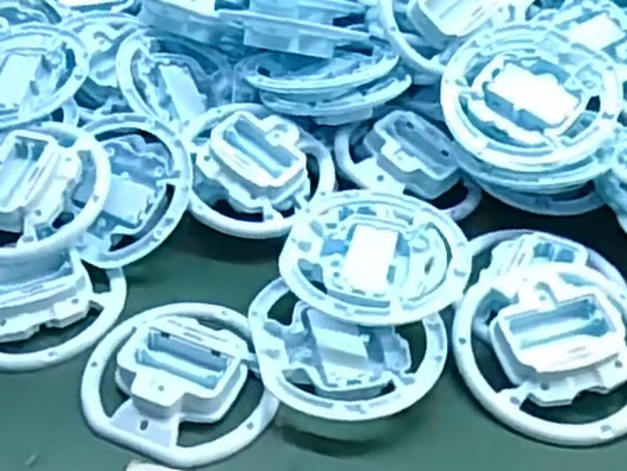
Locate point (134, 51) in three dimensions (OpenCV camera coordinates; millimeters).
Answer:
(-128, -131, 574)

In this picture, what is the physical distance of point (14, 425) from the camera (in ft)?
1.40

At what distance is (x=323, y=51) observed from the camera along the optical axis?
572 mm

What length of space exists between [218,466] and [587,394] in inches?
7.52

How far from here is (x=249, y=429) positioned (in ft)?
1.40

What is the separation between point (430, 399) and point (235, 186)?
0.18 m

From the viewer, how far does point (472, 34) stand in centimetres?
55.7

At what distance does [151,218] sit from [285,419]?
0.521ft

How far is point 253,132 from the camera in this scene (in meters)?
0.54

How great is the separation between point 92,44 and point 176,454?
32.3 cm

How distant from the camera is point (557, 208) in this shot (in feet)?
1.80

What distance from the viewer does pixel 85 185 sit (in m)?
0.53

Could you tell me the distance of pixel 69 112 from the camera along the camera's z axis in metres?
0.56

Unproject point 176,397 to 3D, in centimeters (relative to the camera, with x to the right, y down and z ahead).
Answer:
(-7.0, 8.1, 42.1)

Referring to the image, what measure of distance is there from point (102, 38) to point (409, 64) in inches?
9.01

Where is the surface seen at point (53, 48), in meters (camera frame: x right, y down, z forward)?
(-0.192, -0.138, 0.590)

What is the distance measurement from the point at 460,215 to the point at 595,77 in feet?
0.41

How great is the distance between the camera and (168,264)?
0.52 meters
